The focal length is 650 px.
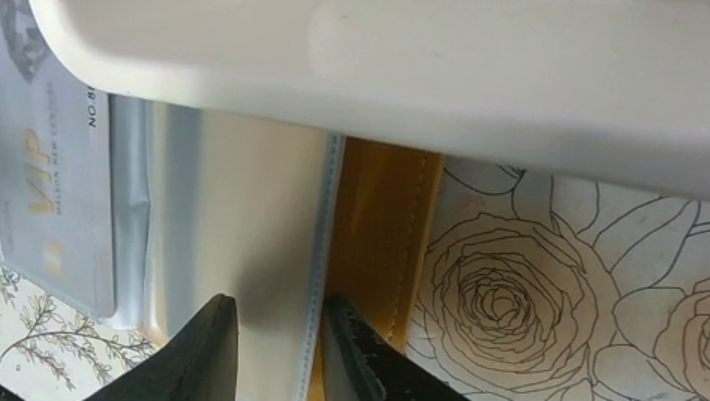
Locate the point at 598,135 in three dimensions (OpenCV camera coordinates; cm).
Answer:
(2.0, -0.5, 5.8)

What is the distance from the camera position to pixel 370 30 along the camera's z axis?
9.4 centimetres

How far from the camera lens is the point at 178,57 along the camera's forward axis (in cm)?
8.0

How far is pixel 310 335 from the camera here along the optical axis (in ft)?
0.47

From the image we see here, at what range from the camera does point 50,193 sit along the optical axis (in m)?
0.18

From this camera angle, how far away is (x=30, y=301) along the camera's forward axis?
0.736 ft

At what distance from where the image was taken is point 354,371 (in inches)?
3.77

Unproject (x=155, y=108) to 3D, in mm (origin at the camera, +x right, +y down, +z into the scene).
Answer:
(-48, -22, 151)

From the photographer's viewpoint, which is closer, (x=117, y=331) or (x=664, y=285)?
(x=664, y=285)

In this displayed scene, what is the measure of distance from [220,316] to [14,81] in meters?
0.10

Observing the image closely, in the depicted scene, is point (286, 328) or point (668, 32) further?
point (286, 328)

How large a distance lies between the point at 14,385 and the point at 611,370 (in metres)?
0.23

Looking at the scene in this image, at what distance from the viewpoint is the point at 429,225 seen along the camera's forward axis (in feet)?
0.44

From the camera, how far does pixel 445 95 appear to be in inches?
2.57

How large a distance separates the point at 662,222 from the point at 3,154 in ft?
0.56

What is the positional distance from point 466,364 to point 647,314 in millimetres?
38

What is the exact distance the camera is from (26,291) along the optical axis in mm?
224

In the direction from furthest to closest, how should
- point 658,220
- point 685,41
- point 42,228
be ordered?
point 42,228 > point 658,220 > point 685,41

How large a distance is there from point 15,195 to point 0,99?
2.9 cm

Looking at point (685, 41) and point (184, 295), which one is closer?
point (685, 41)

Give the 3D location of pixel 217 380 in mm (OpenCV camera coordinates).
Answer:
(-23, 31, 107)

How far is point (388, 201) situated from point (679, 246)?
0.05 meters

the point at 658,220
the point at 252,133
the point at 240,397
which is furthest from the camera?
the point at 240,397
